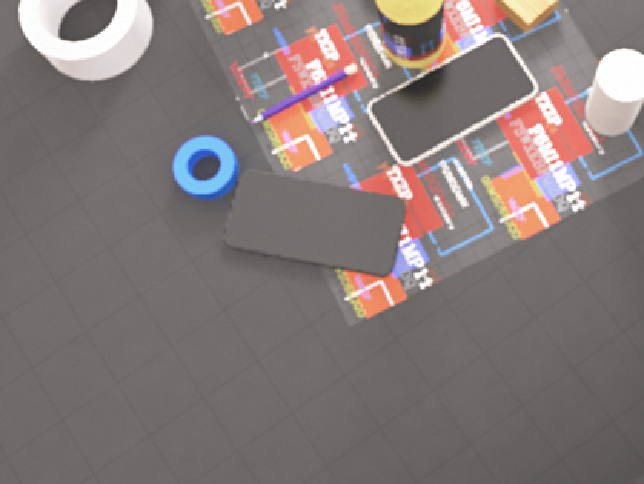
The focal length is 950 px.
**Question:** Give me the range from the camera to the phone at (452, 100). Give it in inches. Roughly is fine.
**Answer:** Around 35 inches.

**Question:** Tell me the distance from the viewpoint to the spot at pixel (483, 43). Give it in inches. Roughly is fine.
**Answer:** Maybe 35 inches.

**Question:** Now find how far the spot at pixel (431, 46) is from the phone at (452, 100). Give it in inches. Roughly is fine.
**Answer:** Roughly 2 inches.

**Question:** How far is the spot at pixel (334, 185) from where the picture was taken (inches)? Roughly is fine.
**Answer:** Its depth is about 35 inches.

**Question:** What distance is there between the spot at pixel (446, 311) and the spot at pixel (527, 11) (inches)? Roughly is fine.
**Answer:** I get 12 inches.

